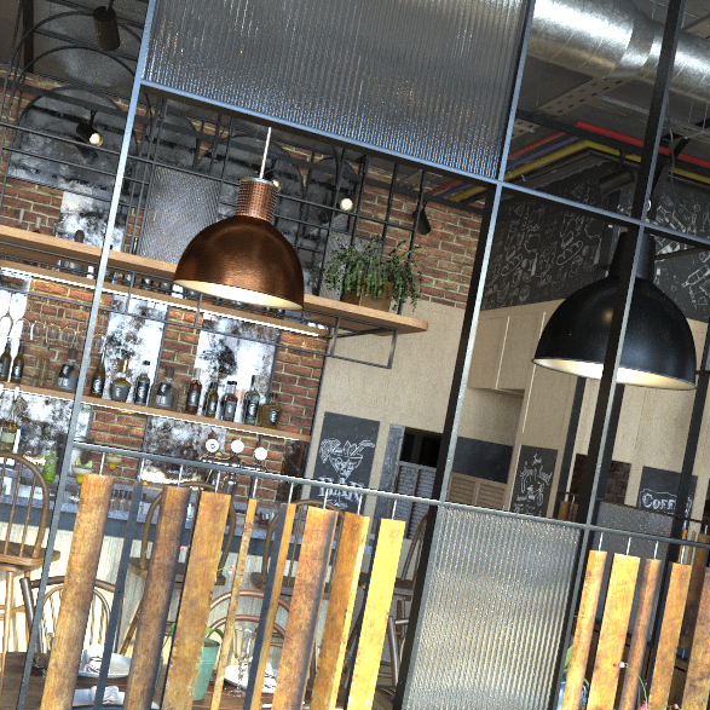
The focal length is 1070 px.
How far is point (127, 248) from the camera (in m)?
6.569
